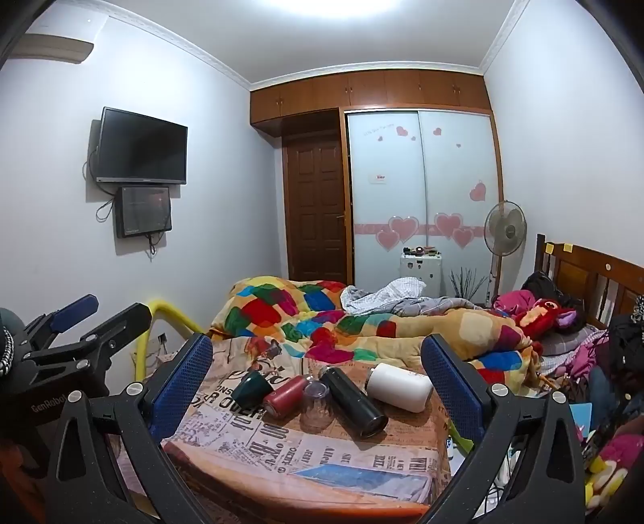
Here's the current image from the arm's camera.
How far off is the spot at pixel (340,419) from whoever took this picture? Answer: Relative to the camera, the spot at pixel (340,419) sits at a depth of 45 cm.
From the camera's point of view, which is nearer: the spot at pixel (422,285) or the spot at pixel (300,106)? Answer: Looking at the spot at pixel (422,285) and the spot at pixel (300,106), the camera sits closer to the spot at pixel (422,285).
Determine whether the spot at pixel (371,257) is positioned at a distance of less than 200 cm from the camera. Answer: no
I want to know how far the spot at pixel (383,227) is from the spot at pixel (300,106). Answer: The 3D distance between the spot at pixel (383,227) and the spot at pixel (300,106) comes to 152 cm.
